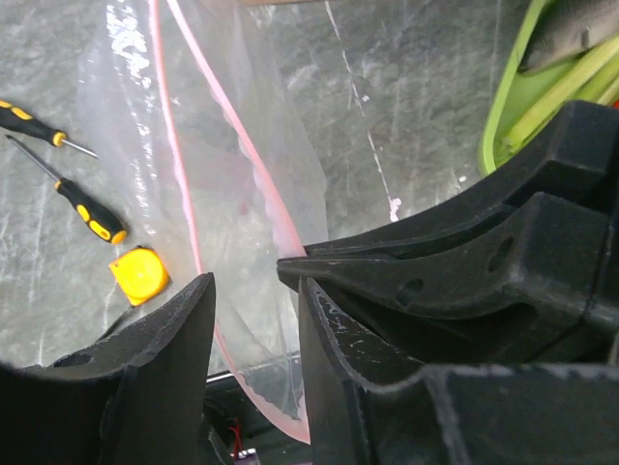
Could you estimate how far point 79,216 is from the camera, in mm?
479
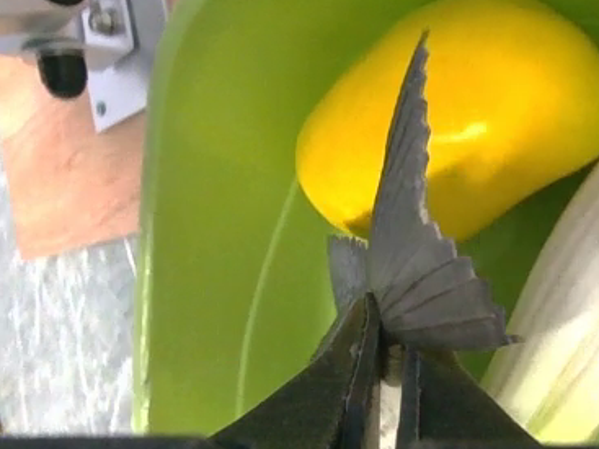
Could you estimate how far point 2,328 is from the camera, in mm?
682
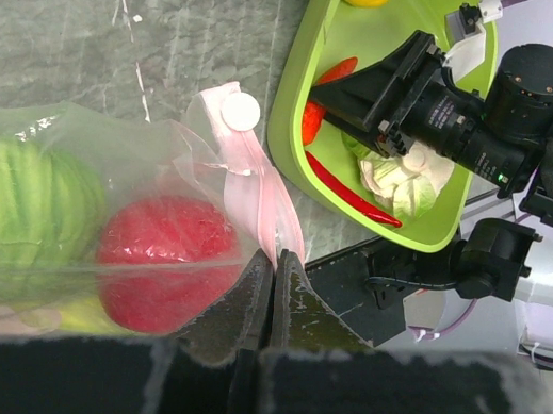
Could you estimate how far point 457,302 is from the camera, in mm?
672
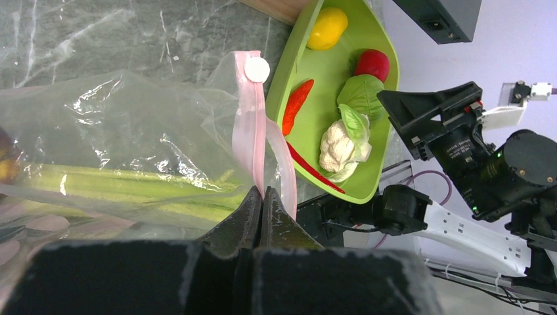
Could you estimate how far point 467,139 is from the camera, in mm?
357
